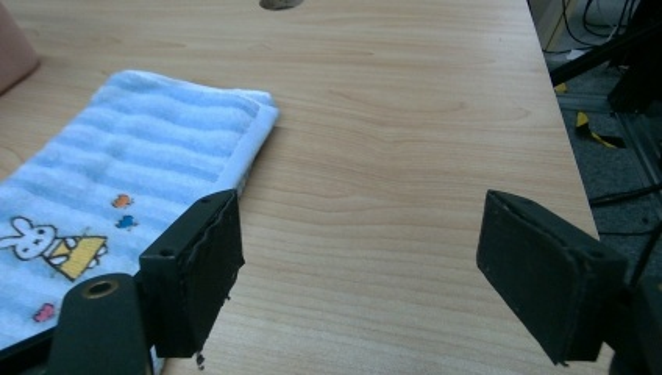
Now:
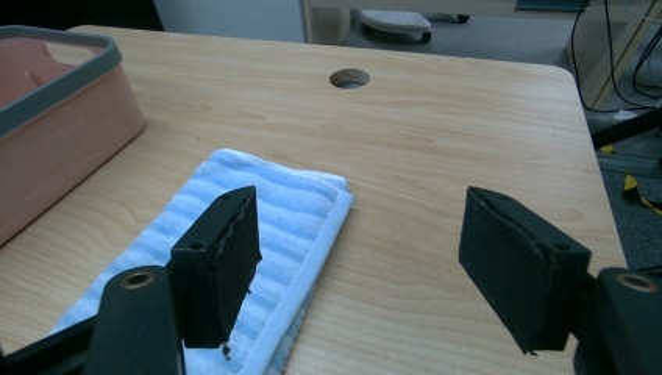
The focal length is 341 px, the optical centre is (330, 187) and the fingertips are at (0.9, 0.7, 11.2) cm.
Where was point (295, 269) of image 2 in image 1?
[207, 189]
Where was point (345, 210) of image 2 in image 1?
[269, 125]
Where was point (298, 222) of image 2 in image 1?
[213, 141]
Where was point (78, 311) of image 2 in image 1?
out of view
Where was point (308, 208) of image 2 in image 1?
[223, 124]
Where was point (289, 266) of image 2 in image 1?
[200, 187]
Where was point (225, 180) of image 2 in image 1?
[128, 105]
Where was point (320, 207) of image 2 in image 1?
[238, 121]
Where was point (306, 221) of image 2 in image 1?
[221, 138]
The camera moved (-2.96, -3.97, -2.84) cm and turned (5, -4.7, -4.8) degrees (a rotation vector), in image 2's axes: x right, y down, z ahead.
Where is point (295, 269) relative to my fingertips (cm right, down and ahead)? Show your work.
Same point in image 1: (207, 189)
Lens distortion: small
With the camera's turn undone = (207, 189) rotated by (-5, 4.7, 4.8) degrees = (236, 209)
Disparity in y = 209 − 269 = -60 px
Pixels from centre = 209 − 187 = 22 px
Depth = (focal length × move down − pixels from centre × move ahead) ÷ disparity = (341 × (-3.97) − 22 × (-2.84)) ÷ (-60) = (-1353.77 − (-62.48)) ÷ (-60) = -1291.29 ÷ (-60) = 21.5 cm
Right of the camera = (x − centre x) × depth ÷ focal length = (295 − 330) × 21.5 ÷ 341 = -2.2 cm
Down from the camera = (y − centre y) × depth ÷ focal length = (269 − 187) × 21.5 ÷ 341 = 5.2 cm
From the fingertips = (right, down, depth) − fingertips = (-2.2, 5.2, 21.5) − (0.9, 0.7, 11.2) = (-3.1, 4.5, 10.3) cm
Is that point where the fingertips would close? no
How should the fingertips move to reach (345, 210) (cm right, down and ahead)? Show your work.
Same point in image 1: (269, 125)
Lens distortion: small
With the camera's turn undone = (269, 125) rotated by (-5, 4.7, 4.8) degrees = (302, 152)
Disparity in y = 152 − 210 = -58 px
Pixels from centre = 152 − 187 = -35 px
Depth = (focal length × move down − pixels from centre × move ahead) ÷ disparity = (341 × (-3.97) − (-35) × (-2.84)) ÷ (-58) = (-1353.77 − 99.4) ÷ (-58) = -1453.17 ÷ (-58) = 25.1 cm
Right of the camera = (x − centre x) × depth ÷ focal length = (345 − 330) × 25.1 ÷ 341 = 1.1 cm
Down from the camera = (y − centre y) × depth ÷ focal length = (210 − 187) × 25.1 ÷ 341 = 1.7 cm
From the fingertips = (right, down, depth) − fingertips = (1.1, 1.7, 25.1) − (0.9, 0.7, 11.2) = (0.2, 1.0, 13.9) cm
Is that point where the fingertips would close? no
